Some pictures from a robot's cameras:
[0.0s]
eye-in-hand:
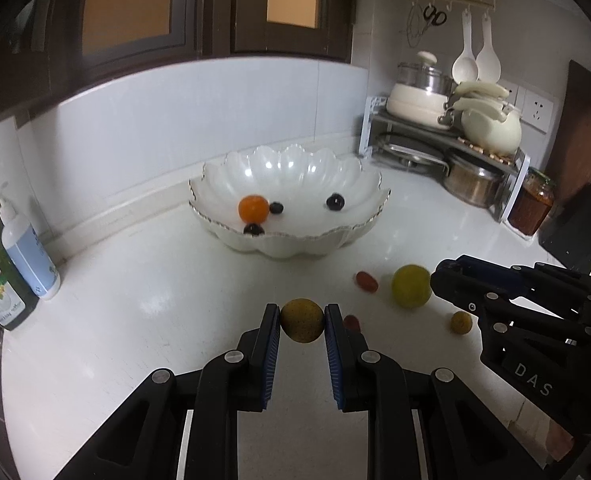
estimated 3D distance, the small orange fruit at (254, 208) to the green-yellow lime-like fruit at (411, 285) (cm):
22
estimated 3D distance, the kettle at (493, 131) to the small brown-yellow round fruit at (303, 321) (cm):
54
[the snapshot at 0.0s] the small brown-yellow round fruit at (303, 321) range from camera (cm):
11
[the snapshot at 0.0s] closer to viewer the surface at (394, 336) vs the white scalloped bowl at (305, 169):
surface at (394, 336)
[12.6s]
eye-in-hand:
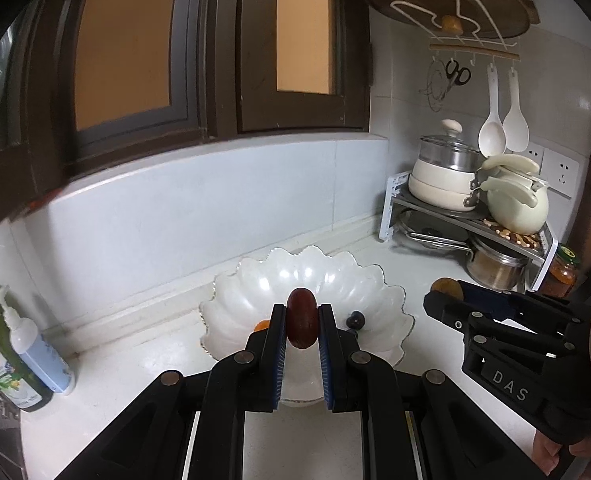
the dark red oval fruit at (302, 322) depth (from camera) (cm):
11
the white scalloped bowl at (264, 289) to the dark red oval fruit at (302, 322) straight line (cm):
30
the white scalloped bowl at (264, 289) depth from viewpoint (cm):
40
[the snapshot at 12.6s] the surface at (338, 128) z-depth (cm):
53
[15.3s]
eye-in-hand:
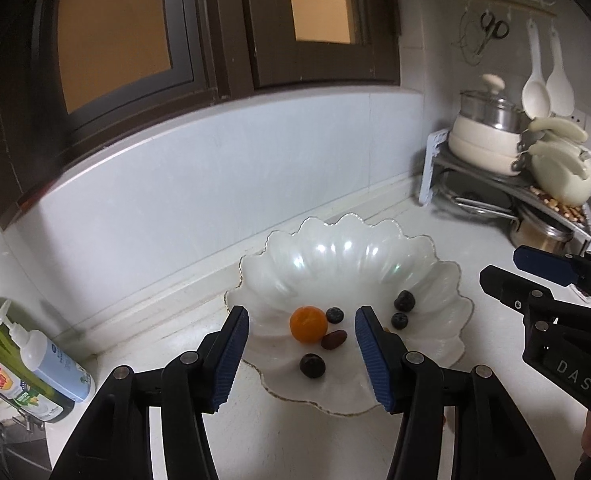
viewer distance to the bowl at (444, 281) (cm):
27
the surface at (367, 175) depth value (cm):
44
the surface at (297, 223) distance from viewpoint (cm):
41
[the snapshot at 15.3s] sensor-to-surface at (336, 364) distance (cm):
25
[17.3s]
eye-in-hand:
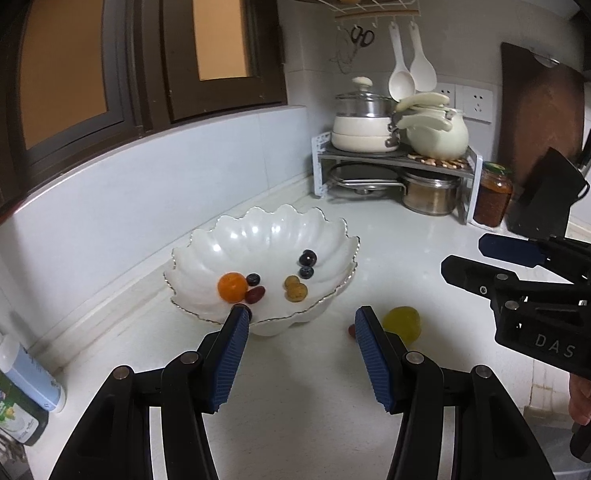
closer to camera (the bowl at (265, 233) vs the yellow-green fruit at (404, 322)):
yellow-green fruit
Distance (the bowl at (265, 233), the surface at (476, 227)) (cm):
49
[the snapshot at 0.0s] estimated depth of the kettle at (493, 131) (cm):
35
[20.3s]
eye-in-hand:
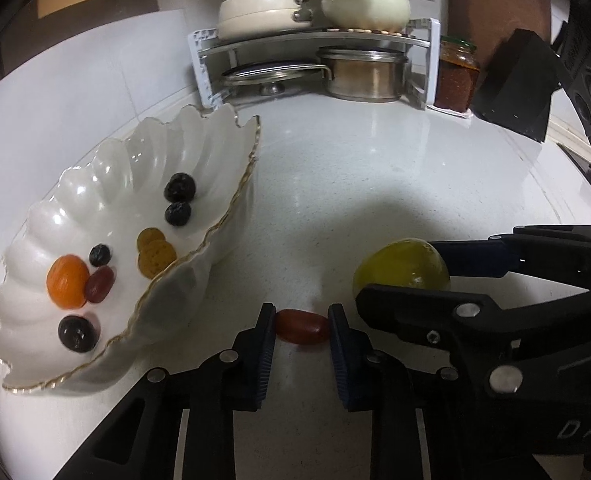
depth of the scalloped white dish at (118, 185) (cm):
22
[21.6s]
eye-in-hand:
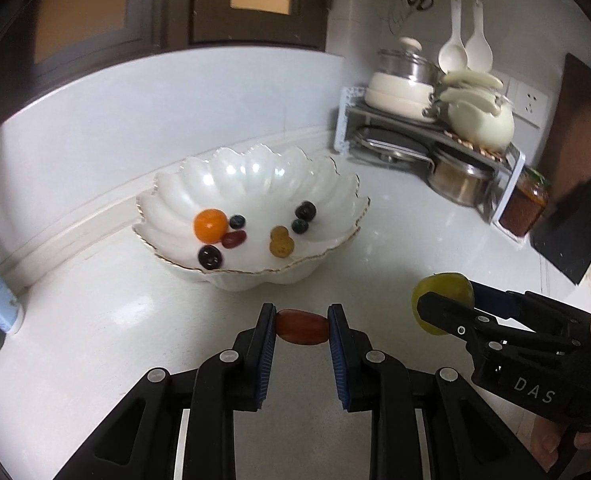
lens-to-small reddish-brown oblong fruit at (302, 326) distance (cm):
11
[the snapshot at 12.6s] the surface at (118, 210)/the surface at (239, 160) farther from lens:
surface at (239, 160)
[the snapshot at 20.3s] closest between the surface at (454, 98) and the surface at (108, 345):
surface at (108, 345)
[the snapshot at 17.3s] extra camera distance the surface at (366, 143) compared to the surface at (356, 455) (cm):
36
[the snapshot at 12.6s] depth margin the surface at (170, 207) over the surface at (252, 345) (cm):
24
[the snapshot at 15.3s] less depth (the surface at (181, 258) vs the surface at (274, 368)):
surface at (274, 368)
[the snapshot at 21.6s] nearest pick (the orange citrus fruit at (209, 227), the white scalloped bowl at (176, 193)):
orange citrus fruit
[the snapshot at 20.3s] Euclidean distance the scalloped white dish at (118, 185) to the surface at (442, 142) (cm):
39
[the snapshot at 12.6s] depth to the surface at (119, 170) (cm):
28
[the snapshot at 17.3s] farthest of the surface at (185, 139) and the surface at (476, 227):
surface at (476, 227)
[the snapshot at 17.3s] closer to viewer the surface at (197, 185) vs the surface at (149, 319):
surface at (149, 319)
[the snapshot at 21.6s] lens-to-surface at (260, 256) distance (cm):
28
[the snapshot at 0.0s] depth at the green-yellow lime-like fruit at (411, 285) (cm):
23
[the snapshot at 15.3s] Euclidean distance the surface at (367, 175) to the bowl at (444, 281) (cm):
25
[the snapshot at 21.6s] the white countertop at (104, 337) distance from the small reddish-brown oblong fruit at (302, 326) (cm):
23
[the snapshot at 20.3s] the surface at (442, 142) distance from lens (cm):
25
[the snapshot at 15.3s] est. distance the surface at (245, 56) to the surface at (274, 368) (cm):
41
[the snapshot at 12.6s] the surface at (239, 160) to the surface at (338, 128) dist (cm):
29
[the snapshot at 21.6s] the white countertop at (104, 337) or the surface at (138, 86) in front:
white countertop at (104, 337)
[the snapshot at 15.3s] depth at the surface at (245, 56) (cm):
28
